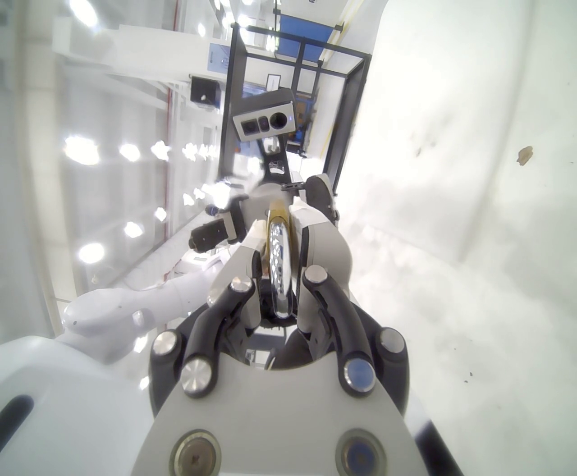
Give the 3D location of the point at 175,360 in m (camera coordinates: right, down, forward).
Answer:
(-0.035, 0.041, 0.065)

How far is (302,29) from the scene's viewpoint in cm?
327.5

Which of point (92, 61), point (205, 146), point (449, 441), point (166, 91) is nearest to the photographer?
point (449, 441)

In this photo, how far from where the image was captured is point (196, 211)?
605.2 cm

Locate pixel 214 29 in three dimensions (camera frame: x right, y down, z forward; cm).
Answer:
(-139.3, -372.8, 384.7)

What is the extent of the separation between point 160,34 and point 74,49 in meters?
1.35

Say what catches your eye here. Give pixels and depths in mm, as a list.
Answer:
- chrome shackle [280, 260]: 105 mm

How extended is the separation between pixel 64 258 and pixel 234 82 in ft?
14.60

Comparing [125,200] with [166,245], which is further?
[166,245]

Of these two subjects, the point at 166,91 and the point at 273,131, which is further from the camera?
the point at 166,91

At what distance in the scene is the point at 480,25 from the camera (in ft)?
0.65

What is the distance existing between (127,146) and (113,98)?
84.6 cm

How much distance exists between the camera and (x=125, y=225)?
4.43m

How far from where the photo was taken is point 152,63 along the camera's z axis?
11.626 feet

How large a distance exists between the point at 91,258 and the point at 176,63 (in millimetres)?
3829

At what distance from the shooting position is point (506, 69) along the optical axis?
169 millimetres

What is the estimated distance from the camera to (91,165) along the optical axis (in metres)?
3.57

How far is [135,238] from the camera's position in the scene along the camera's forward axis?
15.599 ft
